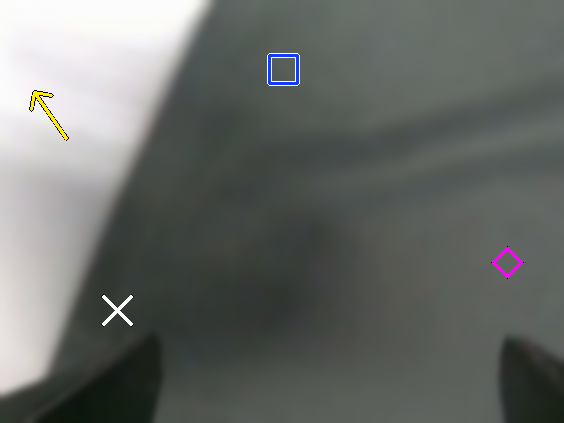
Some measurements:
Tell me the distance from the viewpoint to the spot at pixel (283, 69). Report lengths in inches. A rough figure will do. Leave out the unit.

8

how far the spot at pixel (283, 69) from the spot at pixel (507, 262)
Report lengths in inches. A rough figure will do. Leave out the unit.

5

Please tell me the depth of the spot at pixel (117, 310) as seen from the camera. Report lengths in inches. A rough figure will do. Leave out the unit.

9

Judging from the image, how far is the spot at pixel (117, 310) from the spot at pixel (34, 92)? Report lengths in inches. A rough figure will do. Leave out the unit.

3

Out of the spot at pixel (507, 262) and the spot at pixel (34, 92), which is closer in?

spot at pixel (34, 92)

